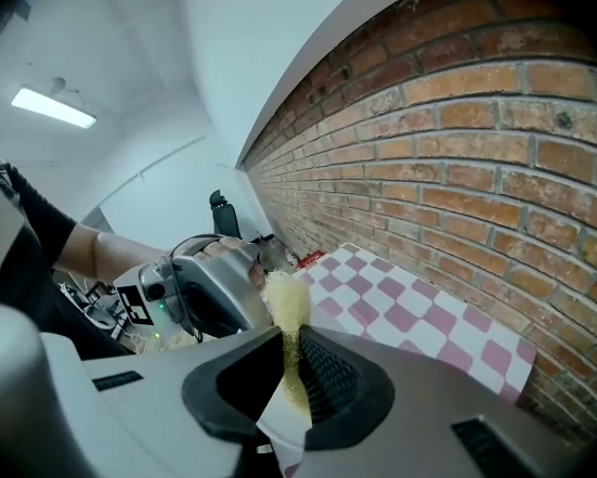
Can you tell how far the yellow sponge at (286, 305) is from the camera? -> It's roughly 102 millimetres from the lens.
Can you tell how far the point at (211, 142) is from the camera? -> It's roughly 2257 millimetres from the lens.
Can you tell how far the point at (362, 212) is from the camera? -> It's roughly 602 millimetres from the lens.
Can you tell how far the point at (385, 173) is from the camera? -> It's roughly 425 millimetres from the lens.
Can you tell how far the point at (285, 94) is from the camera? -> It's roughly 506 millimetres from the lens.
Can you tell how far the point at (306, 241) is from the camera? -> It's roughly 1428 millimetres from the lens.
